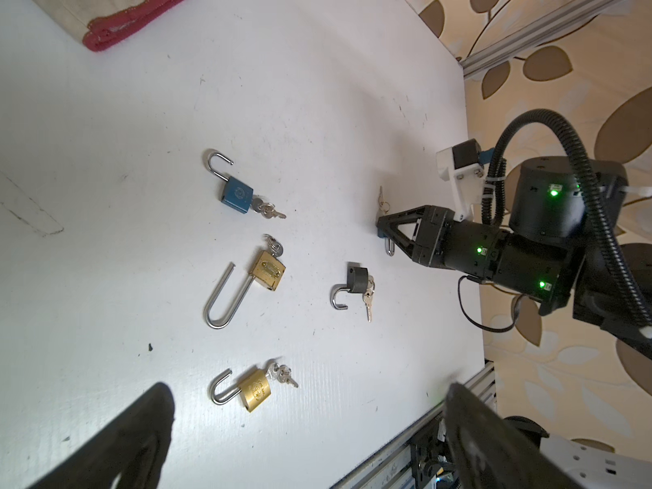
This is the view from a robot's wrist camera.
Input: If the small blue padlock at x=238, y=194 were moved slightly rightward in the frame, would it get farther from the black padlock at x=358, y=274 in the image?
Options: yes | no
Output: no
Input: Which way in the image should the black padlock at x=358, y=274 be dragged so it ends up nearer the small blue padlock at x=238, y=194, left or right?
Options: right | left
Output: left
